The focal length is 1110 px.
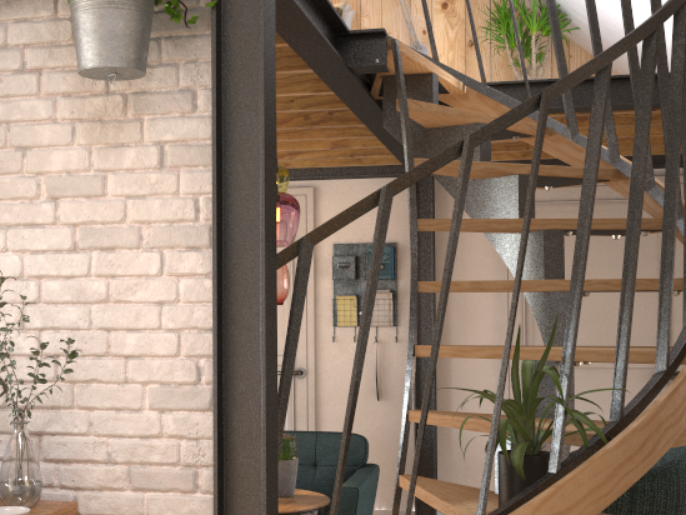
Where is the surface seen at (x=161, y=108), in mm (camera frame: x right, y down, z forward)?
(-483, -398, 2928)

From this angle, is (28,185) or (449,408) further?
(449,408)

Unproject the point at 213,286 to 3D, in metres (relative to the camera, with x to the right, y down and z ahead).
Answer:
(-0.33, 0.07, 2.78)

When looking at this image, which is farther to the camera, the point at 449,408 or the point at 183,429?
the point at 449,408

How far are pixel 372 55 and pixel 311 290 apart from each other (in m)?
3.62

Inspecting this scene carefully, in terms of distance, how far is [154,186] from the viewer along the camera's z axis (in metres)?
2.92

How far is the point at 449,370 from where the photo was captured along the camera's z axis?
24.6 feet

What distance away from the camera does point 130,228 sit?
115 inches

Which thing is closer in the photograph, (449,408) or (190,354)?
(190,354)

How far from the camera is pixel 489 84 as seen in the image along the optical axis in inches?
203

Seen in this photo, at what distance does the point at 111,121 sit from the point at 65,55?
23 cm

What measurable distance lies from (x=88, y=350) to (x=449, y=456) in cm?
485

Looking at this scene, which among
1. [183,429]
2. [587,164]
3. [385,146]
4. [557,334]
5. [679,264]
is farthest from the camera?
[679,264]

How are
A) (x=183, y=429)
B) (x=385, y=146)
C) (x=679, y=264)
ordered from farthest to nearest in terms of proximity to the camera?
(x=679, y=264) → (x=385, y=146) → (x=183, y=429)

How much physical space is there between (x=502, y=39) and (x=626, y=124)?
5.00 feet

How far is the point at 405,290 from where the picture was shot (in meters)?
7.56

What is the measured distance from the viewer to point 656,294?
23.9 feet

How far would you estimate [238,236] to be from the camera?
9.31ft

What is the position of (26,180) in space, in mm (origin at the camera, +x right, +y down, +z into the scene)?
(-867, -211, 2984)

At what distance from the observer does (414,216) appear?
160 inches

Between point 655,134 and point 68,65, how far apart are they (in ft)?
12.8

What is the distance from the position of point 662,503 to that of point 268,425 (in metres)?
1.87

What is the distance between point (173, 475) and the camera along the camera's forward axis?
2.88 meters
